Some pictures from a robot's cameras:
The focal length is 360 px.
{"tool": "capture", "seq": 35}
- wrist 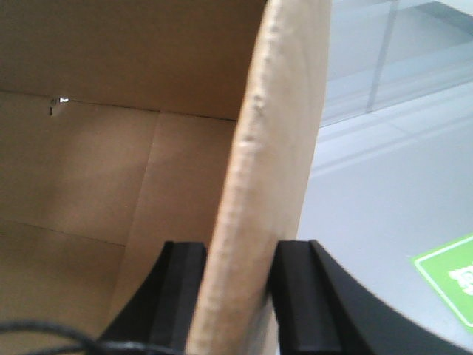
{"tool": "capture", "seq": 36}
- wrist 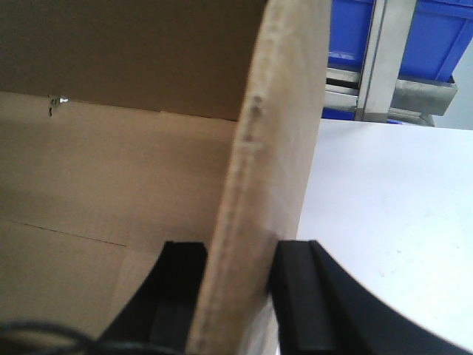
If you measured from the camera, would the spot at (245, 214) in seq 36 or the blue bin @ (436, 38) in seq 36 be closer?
the spot at (245, 214) in seq 36
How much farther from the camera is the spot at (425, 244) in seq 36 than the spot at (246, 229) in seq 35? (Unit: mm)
461 millimetres
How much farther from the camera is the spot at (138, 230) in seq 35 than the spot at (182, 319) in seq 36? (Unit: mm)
260 millimetres
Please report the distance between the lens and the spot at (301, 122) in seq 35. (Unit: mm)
134 millimetres
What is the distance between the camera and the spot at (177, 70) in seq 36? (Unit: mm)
276 millimetres
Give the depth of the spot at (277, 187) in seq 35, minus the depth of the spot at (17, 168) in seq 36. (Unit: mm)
-274 millimetres
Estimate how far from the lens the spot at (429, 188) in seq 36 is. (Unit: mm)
626 millimetres
